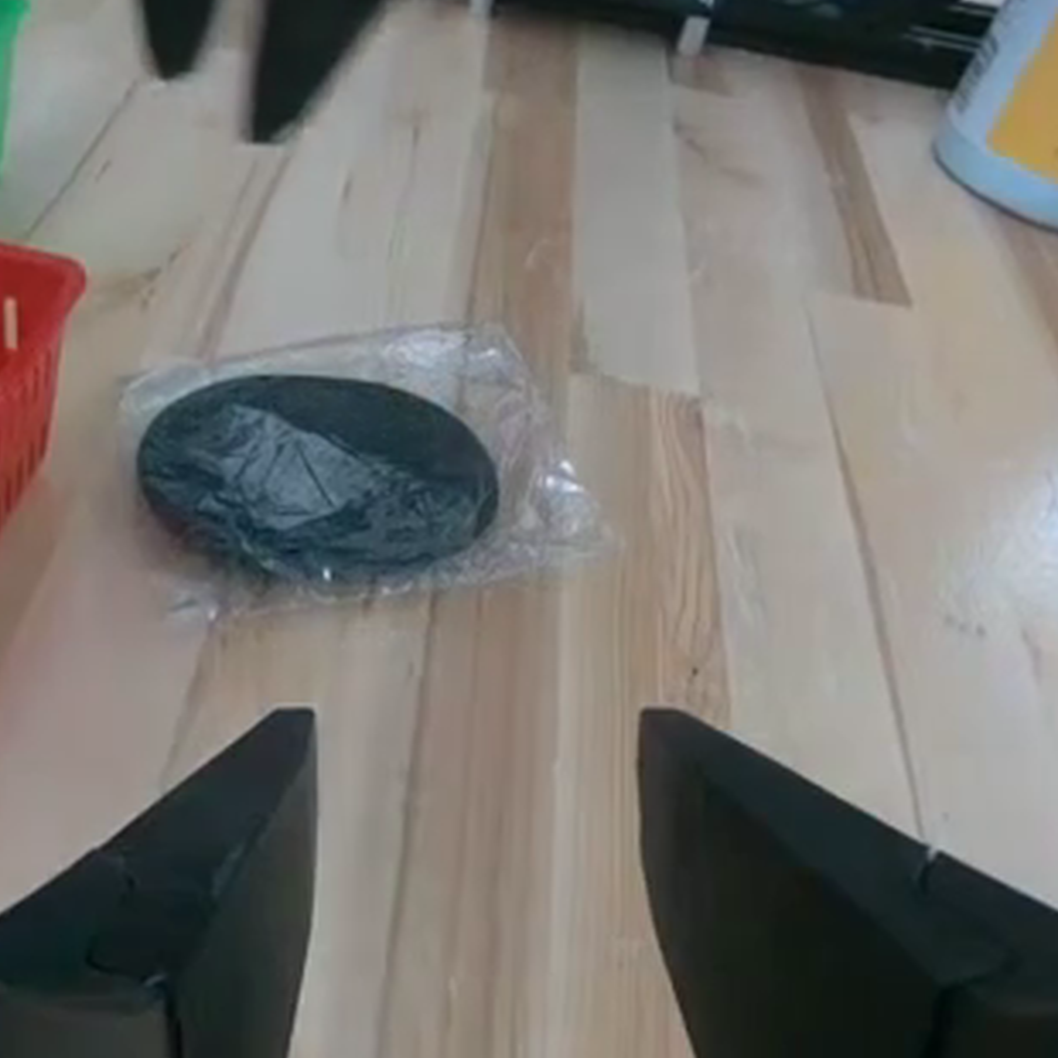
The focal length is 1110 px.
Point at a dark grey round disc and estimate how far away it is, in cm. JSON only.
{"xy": [322, 479], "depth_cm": 29.8}
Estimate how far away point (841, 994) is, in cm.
6.9
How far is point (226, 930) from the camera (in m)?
0.066
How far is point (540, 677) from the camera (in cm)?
27.6
